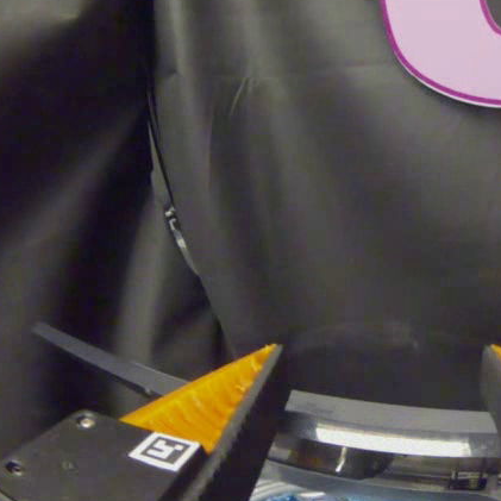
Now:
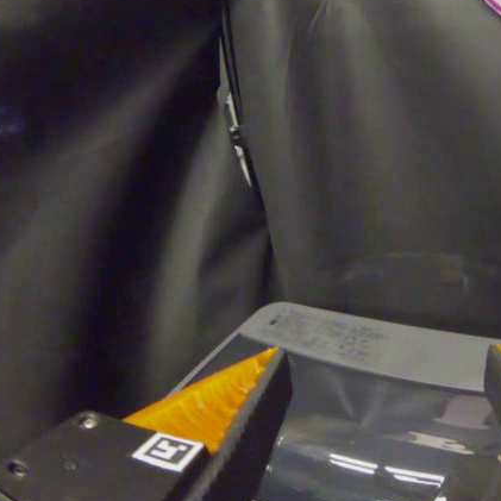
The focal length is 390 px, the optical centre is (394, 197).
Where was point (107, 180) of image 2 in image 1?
[57, 265]
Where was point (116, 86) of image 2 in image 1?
[53, 171]
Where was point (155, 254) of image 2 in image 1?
[112, 334]
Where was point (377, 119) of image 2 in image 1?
[306, 199]
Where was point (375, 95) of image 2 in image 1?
[301, 175]
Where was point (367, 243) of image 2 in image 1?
[312, 319]
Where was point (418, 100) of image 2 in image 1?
[344, 178]
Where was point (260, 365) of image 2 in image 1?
on the gripper
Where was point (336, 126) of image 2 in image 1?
[267, 207]
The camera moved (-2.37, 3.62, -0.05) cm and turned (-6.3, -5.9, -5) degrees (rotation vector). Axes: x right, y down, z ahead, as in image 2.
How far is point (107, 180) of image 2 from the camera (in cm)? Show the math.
In image 1: (57, 265)
Lens distortion: too large to triangulate
Depth: about 30.0 cm
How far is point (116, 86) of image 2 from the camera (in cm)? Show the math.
In image 1: (53, 171)
Lens distortion: too large to triangulate
Depth: about 28.5 cm
